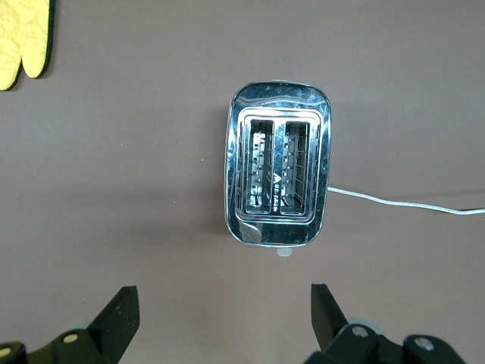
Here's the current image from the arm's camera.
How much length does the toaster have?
roughly 24.4 cm
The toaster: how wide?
roughly 15.4 cm
